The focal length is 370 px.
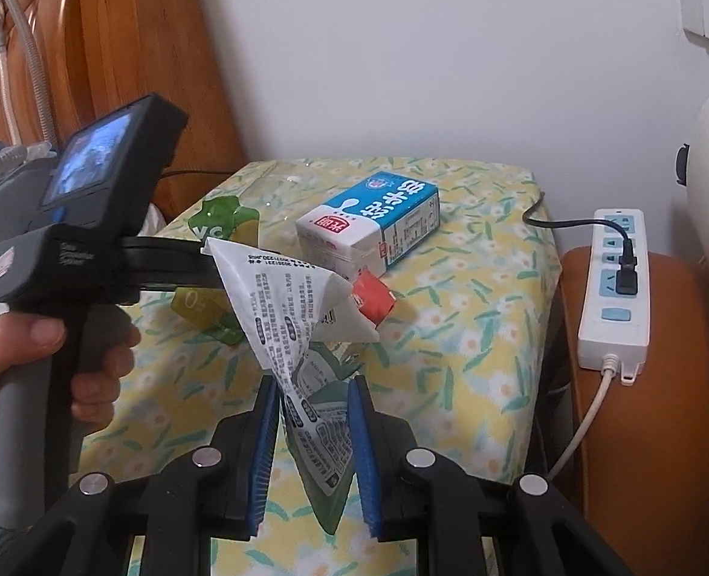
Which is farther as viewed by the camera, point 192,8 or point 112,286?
point 192,8

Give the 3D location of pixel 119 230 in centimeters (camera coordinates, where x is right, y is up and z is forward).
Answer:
(-9.5, 2.4, 13.0)

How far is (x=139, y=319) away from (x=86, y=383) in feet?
0.55

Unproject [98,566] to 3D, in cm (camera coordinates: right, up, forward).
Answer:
(-4.1, -4.7, 3.8)

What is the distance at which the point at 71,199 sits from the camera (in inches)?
5.28

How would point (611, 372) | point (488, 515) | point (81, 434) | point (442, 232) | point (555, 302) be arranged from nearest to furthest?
point (488, 515)
point (81, 434)
point (611, 372)
point (442, 232)
point (555, 302)

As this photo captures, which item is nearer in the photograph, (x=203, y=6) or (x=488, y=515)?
(x=488, y=515)

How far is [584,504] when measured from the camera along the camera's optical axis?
175 mm

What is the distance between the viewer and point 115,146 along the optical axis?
13.8cm

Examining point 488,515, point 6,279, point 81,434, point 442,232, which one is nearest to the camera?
point 488,515

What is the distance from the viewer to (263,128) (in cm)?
51.9

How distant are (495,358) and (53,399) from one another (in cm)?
22.6

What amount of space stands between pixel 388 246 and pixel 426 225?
0.162 feet

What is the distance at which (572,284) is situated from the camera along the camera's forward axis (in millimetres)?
329

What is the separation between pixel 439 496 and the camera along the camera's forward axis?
0.06 meters

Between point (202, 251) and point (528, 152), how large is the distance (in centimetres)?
40.4

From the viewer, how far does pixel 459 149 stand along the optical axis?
0.44m

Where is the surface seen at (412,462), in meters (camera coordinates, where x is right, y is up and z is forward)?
(0.013, -0.037, 0.073)

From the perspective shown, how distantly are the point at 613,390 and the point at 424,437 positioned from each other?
161 mm

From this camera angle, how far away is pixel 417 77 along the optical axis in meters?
0.40

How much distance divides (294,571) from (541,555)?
0.425ft

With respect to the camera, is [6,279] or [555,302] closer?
[6,279]

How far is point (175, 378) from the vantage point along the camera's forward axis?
0.745ft
